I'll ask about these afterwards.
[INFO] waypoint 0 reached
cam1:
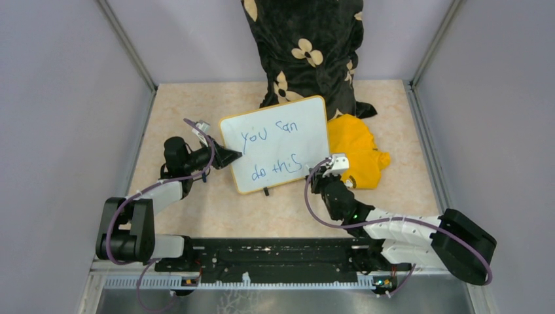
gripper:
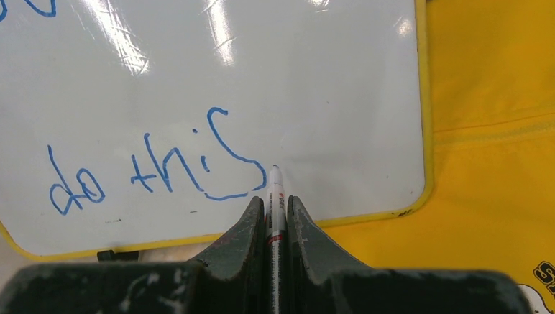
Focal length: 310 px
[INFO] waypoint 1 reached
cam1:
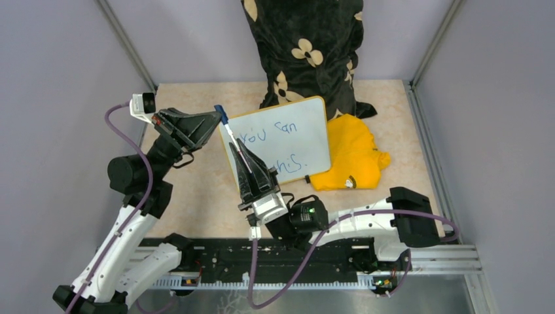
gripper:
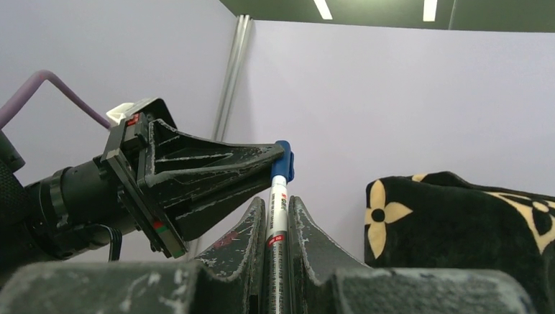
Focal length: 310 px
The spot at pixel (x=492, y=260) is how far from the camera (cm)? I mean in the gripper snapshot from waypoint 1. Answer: 47.7
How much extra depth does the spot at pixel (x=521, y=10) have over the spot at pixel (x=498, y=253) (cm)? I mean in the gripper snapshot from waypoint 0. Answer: 5.9
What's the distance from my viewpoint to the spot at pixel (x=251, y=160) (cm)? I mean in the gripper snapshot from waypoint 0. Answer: 21.5
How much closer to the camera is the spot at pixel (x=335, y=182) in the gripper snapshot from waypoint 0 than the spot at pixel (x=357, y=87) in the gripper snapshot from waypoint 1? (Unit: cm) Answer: 60.0
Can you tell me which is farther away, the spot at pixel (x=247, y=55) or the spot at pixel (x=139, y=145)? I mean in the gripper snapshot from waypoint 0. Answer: spot at pixel (x=139, y=145)
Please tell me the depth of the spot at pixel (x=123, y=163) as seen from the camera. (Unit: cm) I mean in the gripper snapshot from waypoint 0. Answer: 22.8
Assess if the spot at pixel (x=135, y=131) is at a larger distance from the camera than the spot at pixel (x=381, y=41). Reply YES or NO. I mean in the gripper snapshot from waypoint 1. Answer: NO
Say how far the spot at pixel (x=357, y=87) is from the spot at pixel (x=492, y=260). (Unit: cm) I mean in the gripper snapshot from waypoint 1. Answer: 50.2
